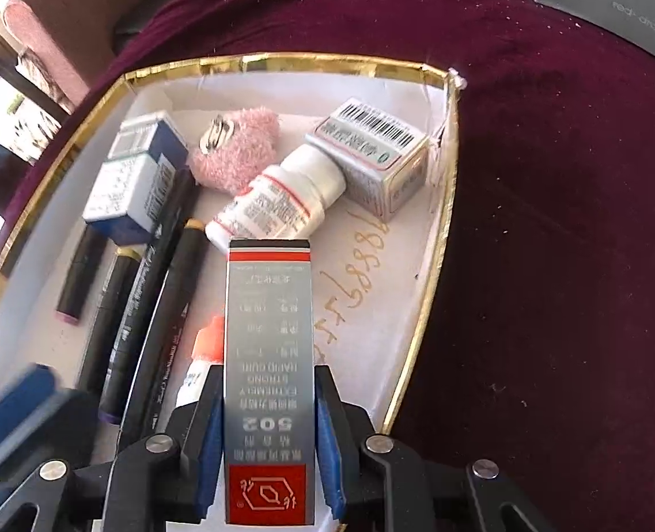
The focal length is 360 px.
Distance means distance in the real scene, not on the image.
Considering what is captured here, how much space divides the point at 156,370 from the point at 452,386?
128 millimetres

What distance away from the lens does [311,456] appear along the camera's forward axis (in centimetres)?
9.4

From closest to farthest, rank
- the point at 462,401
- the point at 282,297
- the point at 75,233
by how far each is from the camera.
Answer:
the point at 282,297
the point at 462,401
the point at 75,233

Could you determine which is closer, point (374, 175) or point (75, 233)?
point (374, 175)

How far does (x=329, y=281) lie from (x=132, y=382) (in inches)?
4.00

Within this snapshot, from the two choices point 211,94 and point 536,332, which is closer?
point 536,332

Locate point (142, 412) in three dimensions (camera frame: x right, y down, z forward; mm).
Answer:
(-80, 65, 132)

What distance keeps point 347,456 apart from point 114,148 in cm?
20.1

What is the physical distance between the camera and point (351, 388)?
13.8cm

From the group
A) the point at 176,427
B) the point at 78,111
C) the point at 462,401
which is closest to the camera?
the point at 176,427

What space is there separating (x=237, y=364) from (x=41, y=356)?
16.5 centimetres

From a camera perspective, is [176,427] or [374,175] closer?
[176,427]

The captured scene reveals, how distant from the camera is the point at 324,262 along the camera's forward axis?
0.534ft

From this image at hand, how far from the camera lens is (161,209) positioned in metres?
0.174

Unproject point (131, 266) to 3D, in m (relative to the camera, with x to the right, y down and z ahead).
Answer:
(-0.103, -0.001, 0.169)

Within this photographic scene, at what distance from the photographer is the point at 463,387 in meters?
0.133

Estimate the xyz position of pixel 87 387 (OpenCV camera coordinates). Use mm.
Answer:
(-116, 60, 139)

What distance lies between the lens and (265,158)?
167 millimetres

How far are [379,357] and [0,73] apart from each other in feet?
2.448

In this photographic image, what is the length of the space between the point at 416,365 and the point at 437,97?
12.8 centimetres

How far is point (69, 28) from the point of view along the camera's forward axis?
2.425ft

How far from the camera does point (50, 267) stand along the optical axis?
18.7cm

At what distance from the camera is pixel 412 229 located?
163 mm
